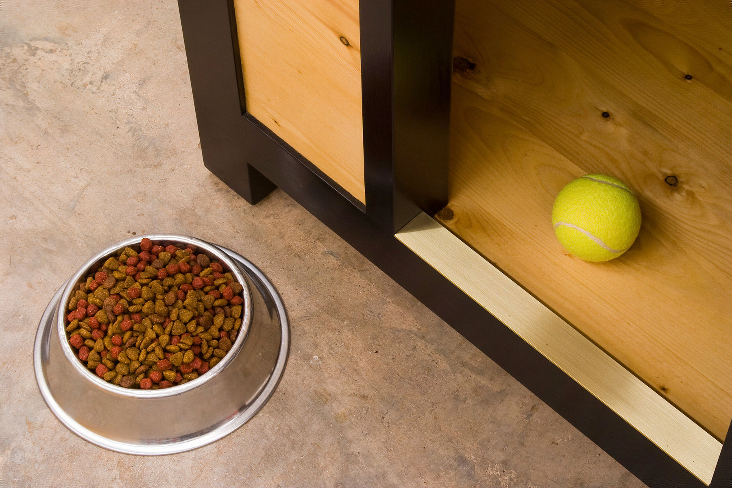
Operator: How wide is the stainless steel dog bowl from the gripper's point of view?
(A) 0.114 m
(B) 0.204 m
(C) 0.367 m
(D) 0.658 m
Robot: B
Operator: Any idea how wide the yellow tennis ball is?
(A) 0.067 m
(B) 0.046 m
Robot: A
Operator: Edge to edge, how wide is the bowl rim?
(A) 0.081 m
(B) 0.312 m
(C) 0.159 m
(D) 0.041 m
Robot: C
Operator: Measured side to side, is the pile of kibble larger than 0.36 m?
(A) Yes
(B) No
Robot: B
